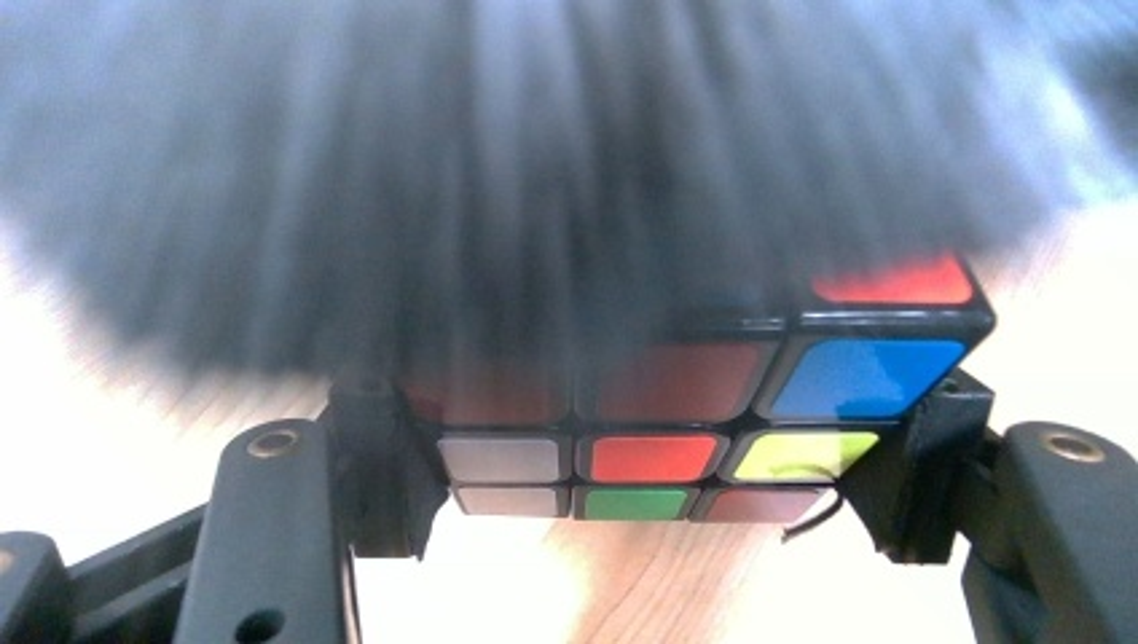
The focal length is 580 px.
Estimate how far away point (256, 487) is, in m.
0.06
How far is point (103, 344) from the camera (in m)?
0.17
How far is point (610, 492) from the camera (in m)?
0.09
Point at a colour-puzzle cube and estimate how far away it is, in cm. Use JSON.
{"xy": [672, 454], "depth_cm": 8.5}
